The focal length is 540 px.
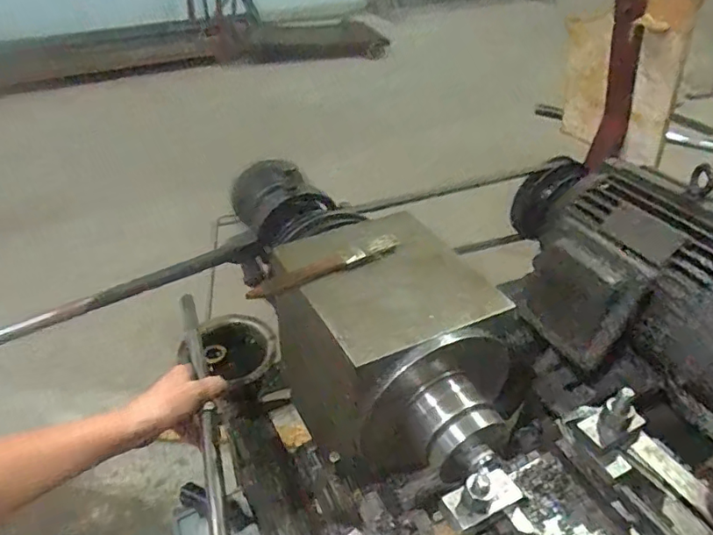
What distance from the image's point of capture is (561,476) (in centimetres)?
44.5

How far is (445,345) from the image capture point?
0.428m

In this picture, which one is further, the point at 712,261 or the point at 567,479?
the point at 712,261

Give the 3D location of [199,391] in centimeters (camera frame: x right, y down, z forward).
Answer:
(-16.2, 12.8, 54.9)

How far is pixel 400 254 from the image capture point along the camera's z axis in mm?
510

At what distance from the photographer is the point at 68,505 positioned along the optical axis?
137.5 centimetres

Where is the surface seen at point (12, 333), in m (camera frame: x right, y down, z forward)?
(-0.369, 0.071, 0.560)

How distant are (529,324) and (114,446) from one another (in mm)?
500

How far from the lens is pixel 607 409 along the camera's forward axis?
1.388ft

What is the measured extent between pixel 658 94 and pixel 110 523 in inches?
59.32

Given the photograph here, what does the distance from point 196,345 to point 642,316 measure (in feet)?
1.821

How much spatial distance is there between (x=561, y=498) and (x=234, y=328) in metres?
0.499

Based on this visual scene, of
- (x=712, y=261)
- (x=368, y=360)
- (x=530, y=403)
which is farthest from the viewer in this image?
(x=530, y=403)

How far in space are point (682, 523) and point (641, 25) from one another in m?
0.652

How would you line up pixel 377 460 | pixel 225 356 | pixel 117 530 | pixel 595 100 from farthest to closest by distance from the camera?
1. pixel 117 530
2. pixel 595 100
3. pixel 225 356
4. pixel 377 460

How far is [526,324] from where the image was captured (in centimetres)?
70.5

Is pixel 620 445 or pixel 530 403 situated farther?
pixel 530 403

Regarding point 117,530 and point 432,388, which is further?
point 117,530

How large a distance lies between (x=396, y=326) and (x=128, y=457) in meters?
1.343

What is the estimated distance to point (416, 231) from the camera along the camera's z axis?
0.537 metres

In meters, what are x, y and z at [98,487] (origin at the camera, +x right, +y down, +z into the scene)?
(-0.698, 0.595, 1.424)

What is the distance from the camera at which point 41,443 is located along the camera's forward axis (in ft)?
1.440

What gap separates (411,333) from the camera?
436 millimetres
